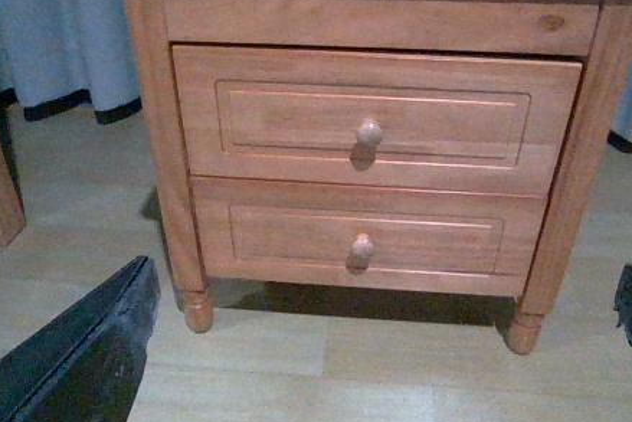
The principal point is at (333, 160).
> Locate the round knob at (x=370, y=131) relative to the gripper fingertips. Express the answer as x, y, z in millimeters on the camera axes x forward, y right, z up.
[406, 24, 47]
